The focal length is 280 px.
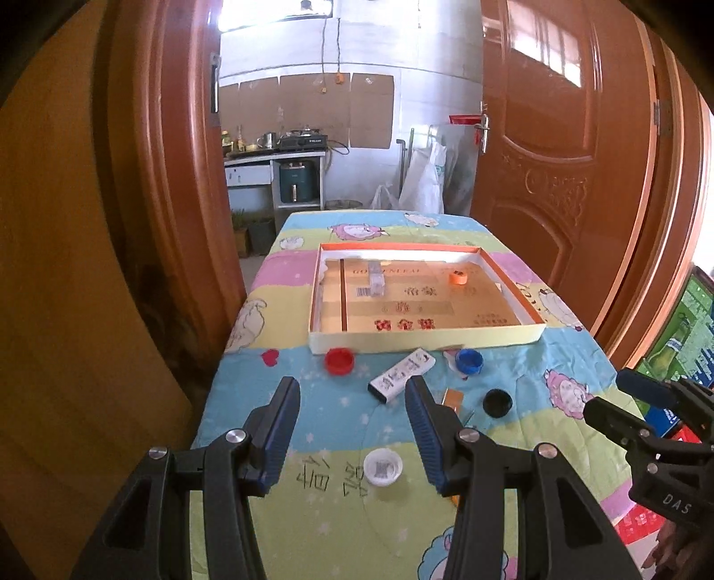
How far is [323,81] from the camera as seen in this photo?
60.69 inches

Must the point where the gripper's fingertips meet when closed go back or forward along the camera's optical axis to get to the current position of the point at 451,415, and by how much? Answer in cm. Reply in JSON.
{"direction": "back", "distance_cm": 4.3}

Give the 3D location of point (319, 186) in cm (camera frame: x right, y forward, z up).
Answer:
(-23.8, 172.1, 85.6)

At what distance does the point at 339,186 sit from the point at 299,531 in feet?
7.210

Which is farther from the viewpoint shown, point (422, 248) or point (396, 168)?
point (396, 168)

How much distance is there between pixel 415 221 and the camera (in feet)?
2.171

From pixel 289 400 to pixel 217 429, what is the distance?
16.3 centimetres

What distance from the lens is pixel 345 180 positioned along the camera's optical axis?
1.993m

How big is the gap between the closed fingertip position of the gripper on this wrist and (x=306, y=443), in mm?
117

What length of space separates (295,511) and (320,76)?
93.81 inches

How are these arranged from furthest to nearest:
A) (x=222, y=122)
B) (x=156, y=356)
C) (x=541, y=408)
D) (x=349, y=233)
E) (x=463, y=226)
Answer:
(x=222, y=122), (x=463, y=226), (x=349, y=233), (x=541, y=408), (x=156, y=356)

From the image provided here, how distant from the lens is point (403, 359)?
0.292m

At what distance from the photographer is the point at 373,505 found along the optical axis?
0.169 metres

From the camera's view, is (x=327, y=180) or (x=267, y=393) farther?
(x=327, y=180)

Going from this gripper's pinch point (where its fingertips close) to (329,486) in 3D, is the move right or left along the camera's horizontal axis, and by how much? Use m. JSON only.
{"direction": "left", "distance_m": 0.020}

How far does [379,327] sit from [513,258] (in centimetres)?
40.6

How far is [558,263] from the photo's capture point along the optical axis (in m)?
0.647

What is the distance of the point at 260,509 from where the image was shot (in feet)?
0.520

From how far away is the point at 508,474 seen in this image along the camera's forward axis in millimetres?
61

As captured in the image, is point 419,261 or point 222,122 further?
point 222,122

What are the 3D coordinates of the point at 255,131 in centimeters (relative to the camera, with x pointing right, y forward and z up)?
(-78.6, 173.4, 143.2)

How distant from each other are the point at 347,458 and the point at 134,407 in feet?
0.576

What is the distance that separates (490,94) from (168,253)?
4.108 ft

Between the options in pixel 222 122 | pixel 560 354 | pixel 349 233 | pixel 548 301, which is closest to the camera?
pixel 560 354

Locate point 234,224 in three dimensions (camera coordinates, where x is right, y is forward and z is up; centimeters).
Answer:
(-89.7, 184.1, 65.7)

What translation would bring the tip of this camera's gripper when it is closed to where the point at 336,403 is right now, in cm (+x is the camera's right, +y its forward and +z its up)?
(-1.7, 11.5, -5.1)

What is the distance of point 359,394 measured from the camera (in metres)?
0.256
